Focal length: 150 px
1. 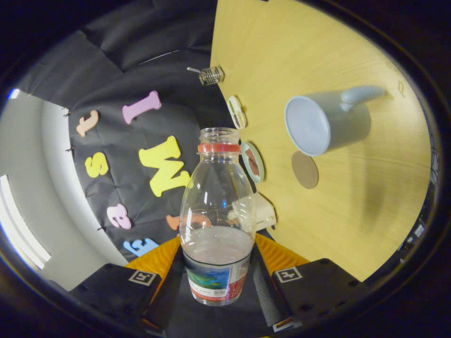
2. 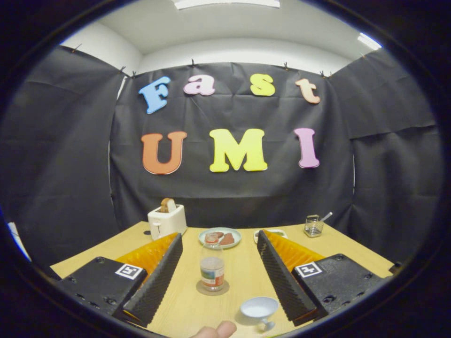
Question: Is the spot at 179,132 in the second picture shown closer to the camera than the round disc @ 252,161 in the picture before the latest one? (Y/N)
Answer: N

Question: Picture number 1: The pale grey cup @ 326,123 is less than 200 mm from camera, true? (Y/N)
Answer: Y

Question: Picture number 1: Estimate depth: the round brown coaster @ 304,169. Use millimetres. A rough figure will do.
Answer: 364 mm

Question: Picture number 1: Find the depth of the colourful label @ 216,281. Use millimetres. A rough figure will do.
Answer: 88 mm

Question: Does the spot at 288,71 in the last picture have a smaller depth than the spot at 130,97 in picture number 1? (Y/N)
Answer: N

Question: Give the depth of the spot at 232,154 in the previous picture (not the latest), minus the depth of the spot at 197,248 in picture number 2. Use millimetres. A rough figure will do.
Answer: -462 mm

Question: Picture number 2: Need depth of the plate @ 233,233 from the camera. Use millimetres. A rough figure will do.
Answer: 696 mm

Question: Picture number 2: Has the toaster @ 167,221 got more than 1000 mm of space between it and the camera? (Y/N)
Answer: N

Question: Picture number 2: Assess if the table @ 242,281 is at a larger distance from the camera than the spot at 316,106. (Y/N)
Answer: N

